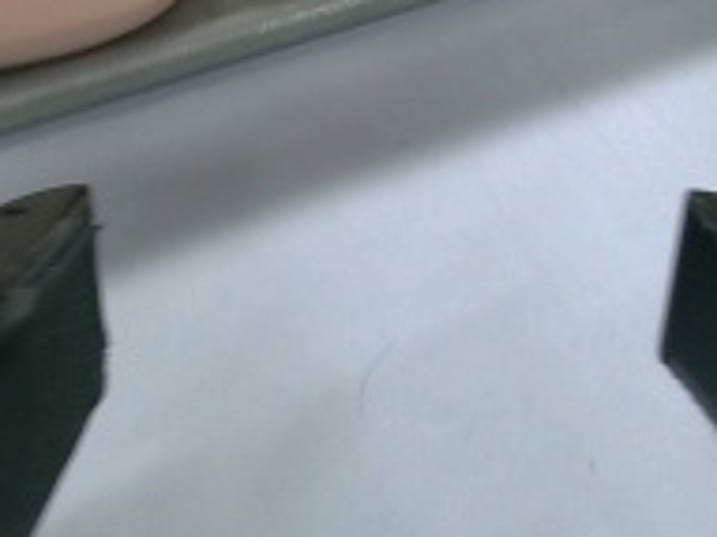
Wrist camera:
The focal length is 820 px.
(1) How much farther than the point at (257, 366) is the point at (426, 167) from the camera? Round it.
Solution: 0.03 meters
(2) Distance of the point at (373, 264) from the lens? Round it.
Solution: 0.17 meters
(3) The point at (223, 9) further away than the point at (546, 317)?
Solution: yes
(4) Camera distance of the point at (482, 276)? Round it.
Solution: 0.17 meters
(5) Tell me the distance from the camera to the point at (339, 182). Round it.
Solution: 0.18 meters
